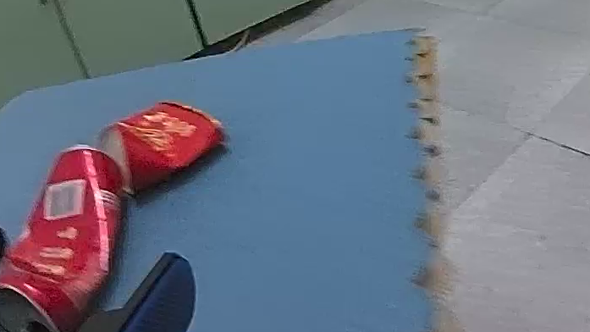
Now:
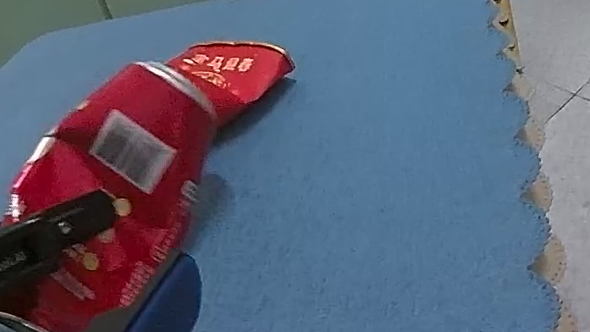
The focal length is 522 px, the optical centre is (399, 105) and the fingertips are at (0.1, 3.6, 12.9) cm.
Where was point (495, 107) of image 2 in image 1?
[401, 153]
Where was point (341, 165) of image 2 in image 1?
[267, 209]
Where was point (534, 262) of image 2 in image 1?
[422, 279]
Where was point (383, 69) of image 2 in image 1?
[311, 123]
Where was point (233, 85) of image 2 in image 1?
[172, 149]
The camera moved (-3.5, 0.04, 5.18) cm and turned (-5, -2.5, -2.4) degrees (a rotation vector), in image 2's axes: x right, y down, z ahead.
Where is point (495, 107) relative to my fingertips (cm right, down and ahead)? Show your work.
In image 1: (401, 153)
Lens distortion: small
Without the rotation = (401, 153) rotated by (5, 2.5, 2.4) degrees = (423, 108)
Disparity in x = 423 − 495 = -72 px
Pixels from centre = 423 − 399 = 24 px
Depth = (focal length × move right − pixels from centre × move ahead) ÷ disparity = (522 × (-3.5) − 24 × 5.18) ÷ (-72) = (-1827 − 124.32) ÷ (-72) = -1951.32 ÷ (-72) = 27.1 cm
Right of the camera = (x − centre x) × depth ÷ focal length = (495 − 399) × 27.1 ÷ 522 = 5.0 cm
Down from the camera = (y − centre y) × depth ÷ focal length = (107 − 105) × 27.1 ÷ 522 = 0.1 cm
Offset = (right, down, depth) − fingertips = (5.0, 0.1, 27.1) − (0.1, 3.6, 12.9) = (4.9, -3.5, 14.2) cm
Would the fingertips close on that exact spot? no
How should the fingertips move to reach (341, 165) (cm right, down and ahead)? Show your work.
In image 1: (267, 209)
Lens distortion: too large to triangulate
Estimated depth ≈ 26.4 cm
Right of the camera = (x − centre x) × depth ÷ focal length = (341 − 399) × 26.4 ÷ 522 = -2.9 cm
Down from the camera = (y − centre y) × depth ÷ focal length = (165 − 105) × 26.4 ÷ 522 = 3.0 cm
Offset = (right, down, depth) − fingertips = (-2.9, 3.0, 26.4) − (0.1, 3.6, 12.9) = (-3.0, -0.6, 13.5) cm
Would the fingertips close on that exact spot? no
